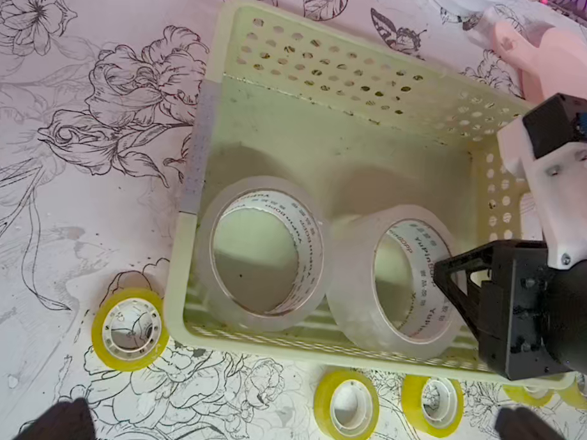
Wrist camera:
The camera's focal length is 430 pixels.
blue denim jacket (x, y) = can't see any blue denim jacket
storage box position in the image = (338, 72)
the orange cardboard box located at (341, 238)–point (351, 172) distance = orange cardboard box not found
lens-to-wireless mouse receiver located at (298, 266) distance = wireless mouse receiver not found
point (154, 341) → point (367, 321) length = 6 inches
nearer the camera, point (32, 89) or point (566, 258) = point (566, 258)
